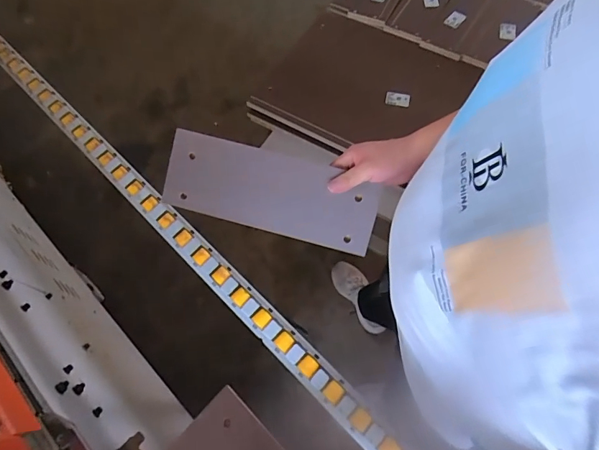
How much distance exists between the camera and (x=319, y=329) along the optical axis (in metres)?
1.498

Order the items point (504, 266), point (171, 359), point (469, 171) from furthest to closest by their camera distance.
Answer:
point (171, 359), point (469, 171), point (504, 266)

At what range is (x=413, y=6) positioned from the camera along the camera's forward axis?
48.05 inches

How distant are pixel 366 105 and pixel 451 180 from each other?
79.0 cm

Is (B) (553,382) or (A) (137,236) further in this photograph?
(A) (137,236)

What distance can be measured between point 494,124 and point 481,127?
14mm

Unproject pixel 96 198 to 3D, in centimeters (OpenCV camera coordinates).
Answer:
(-90.7, -12.2, 176.9)

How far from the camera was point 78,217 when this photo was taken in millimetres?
1787

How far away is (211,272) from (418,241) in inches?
16.06

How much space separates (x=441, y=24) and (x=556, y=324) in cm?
119.8

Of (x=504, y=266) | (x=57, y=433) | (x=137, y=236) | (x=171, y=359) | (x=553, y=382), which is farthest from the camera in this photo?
(x=137, y=236)

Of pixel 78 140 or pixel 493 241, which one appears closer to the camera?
pixel 493 241

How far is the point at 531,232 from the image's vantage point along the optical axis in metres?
0.256

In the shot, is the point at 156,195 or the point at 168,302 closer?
the point at 156,195

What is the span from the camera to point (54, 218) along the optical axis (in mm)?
1835

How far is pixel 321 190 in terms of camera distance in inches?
24.44

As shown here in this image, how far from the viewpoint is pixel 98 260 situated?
5.306 ft

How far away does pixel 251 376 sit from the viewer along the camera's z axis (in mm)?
1387

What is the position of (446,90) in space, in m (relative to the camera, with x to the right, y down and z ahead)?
(0.405, -0.374, 1.119)

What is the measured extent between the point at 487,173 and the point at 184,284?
4.286 feet

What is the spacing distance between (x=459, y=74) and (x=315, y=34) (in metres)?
0.418

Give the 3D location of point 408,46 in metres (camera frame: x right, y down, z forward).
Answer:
(0.305, -0.506, 1.127)

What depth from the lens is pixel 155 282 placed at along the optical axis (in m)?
1.456
